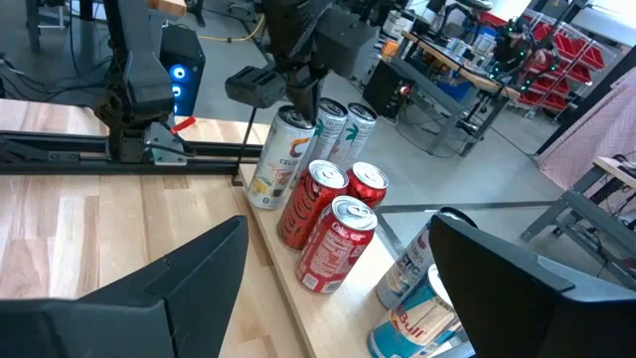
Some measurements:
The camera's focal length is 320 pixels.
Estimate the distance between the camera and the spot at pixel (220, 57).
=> 3.13 m or so.
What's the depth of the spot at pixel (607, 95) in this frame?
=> Close to 3.56 m.
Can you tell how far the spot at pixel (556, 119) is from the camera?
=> Around 5.85 m.
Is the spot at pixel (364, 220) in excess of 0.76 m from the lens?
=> No.
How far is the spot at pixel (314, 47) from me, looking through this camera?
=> Estimated at 0.32 m.
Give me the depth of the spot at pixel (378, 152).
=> Close to 2.84 m.
